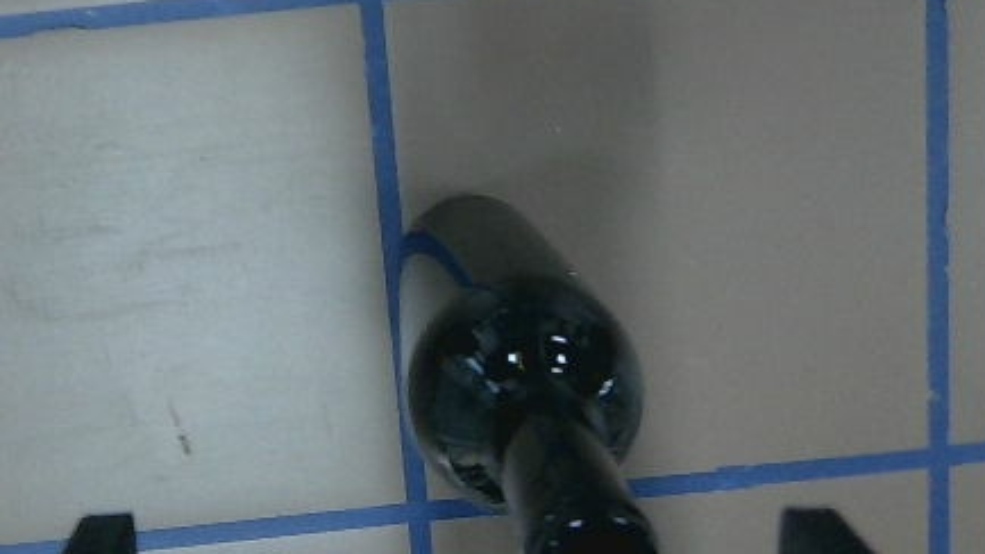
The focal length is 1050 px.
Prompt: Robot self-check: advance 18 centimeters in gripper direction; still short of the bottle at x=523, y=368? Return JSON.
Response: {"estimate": false}

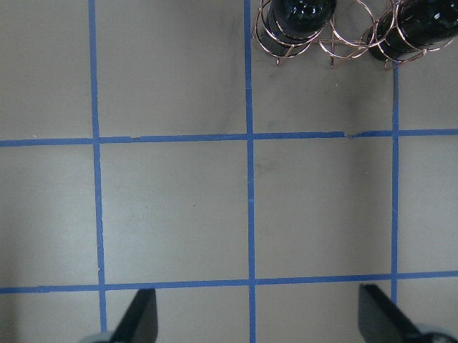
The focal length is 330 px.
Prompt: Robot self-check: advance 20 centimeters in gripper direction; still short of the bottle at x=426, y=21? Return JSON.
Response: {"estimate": true}

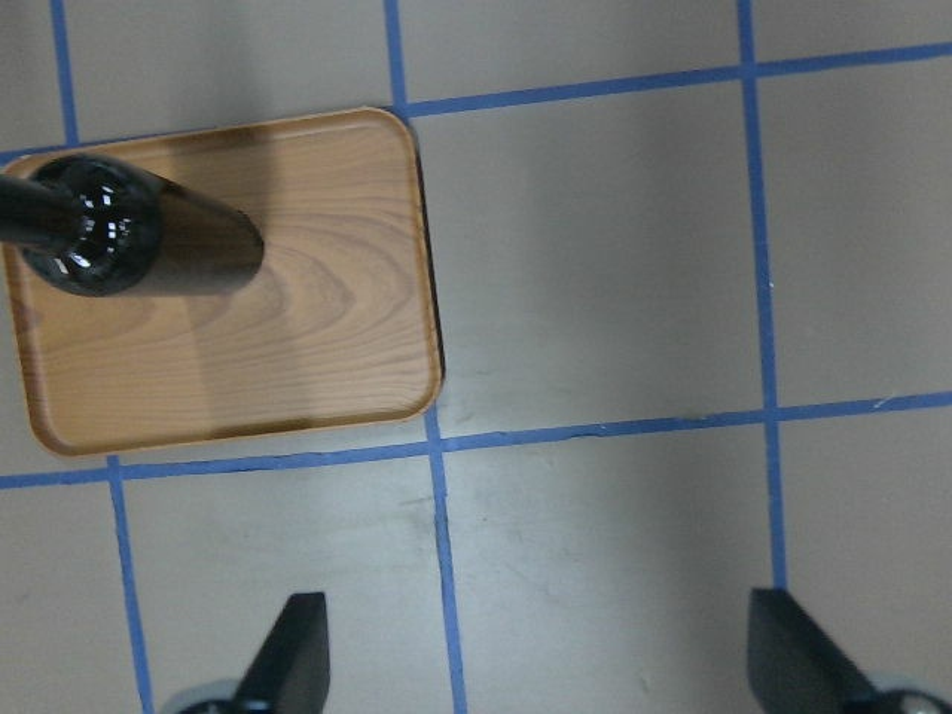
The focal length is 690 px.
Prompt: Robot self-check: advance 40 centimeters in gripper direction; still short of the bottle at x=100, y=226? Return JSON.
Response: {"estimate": false}

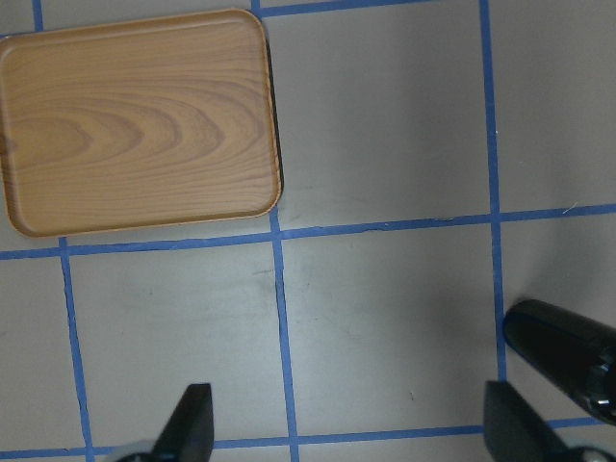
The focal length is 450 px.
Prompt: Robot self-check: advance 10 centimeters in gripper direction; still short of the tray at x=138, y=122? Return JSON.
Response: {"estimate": true}

